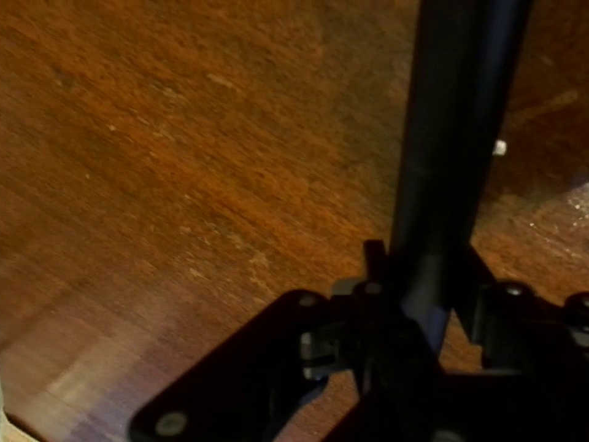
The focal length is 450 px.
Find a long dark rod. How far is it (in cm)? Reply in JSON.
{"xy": [470, 31], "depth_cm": 9.7}
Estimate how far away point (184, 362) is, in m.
0.33
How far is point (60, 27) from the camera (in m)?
0.21
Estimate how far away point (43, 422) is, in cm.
50.2
